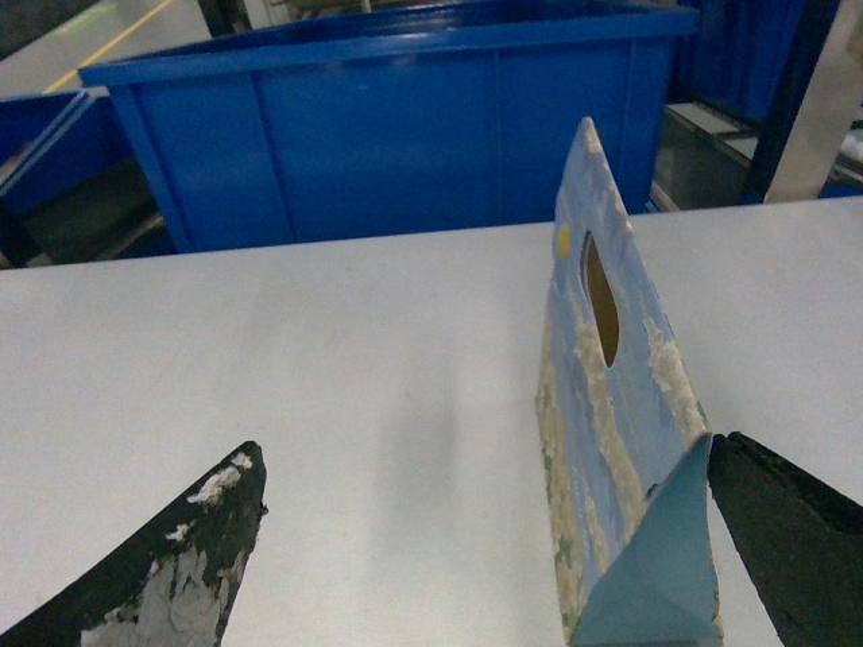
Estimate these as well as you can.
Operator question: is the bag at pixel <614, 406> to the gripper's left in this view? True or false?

False

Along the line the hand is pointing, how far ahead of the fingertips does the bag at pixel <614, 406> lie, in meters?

0.039 m

